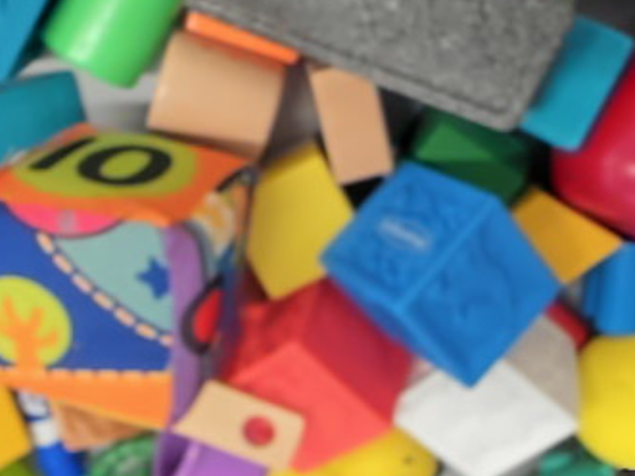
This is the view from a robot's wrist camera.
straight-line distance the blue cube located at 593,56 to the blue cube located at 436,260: 95 mm
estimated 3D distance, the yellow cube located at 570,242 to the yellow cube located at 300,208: 109 mm
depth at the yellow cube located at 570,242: 388 mm
